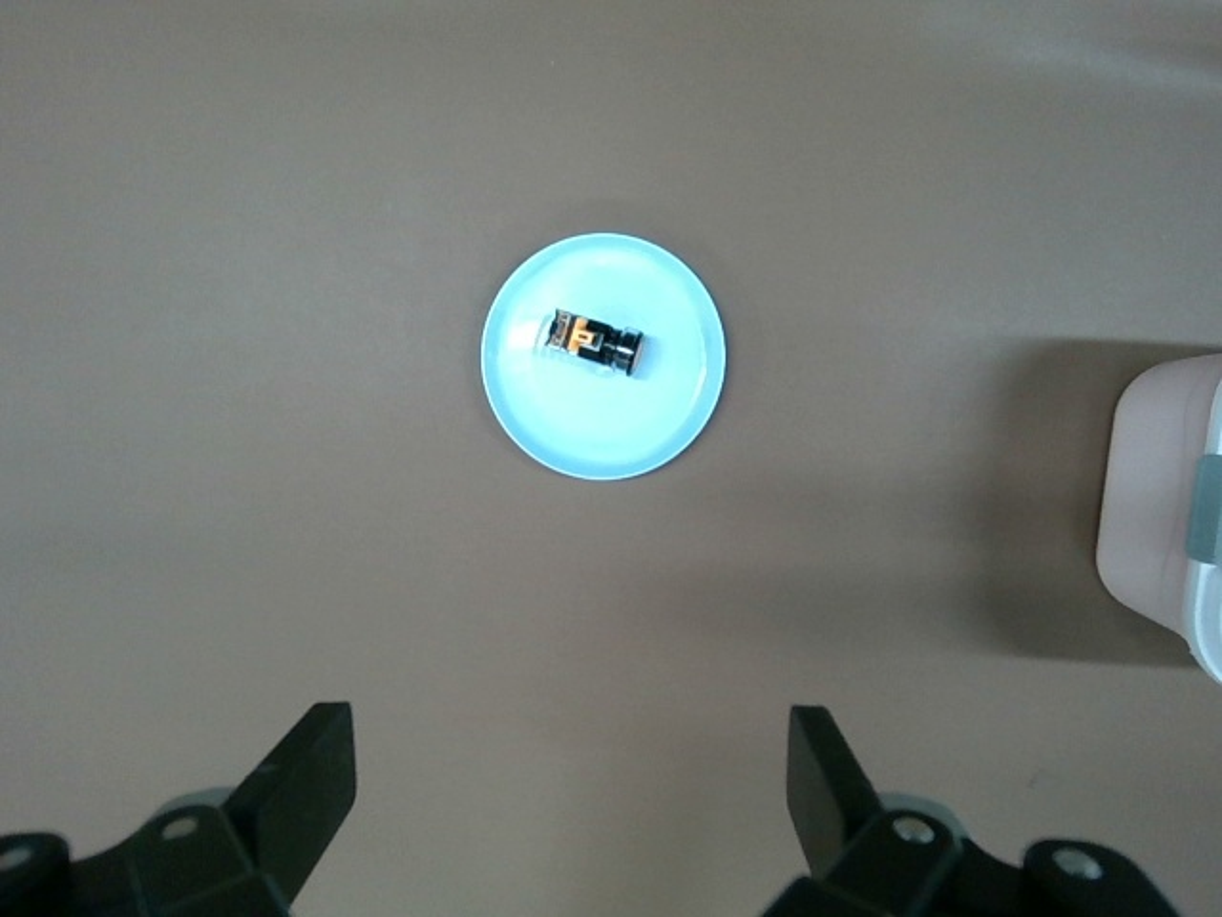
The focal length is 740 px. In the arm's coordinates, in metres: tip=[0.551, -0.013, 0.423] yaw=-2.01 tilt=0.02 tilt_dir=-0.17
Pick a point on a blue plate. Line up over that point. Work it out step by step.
Blue plate: pixel (592, 421)
Spot straight below the gripper: (608, 510)
Error right in the picture ≈ -0.011 m
Error up in the picture ≈ 0.071 m
Picture right, in the arm's axes = (cos(yaw), sin(yaw)) = (cos(-2.01), sin(-2.01)) = (-0.425, -0.905)
Picture up, in the arm's axes = (-sin(yaw), cos(yaw)) = (0.905, -0.425)
Move = error right × picture right + error up × picture up = -0.011 × (-0.425, -0.905) + 0.071 × (0.905, -0.425) = (0.069, -0.020) m
Goal = tip + move = (0.551, -0.013) + (0.069, -0.020) = (0.620, -0.033) m
Distance to move = √(0.069² + (-0.020)²) = 0.072 m
Lined up already (within 0.02 m)? 0.072 ≥ 0.02, so no
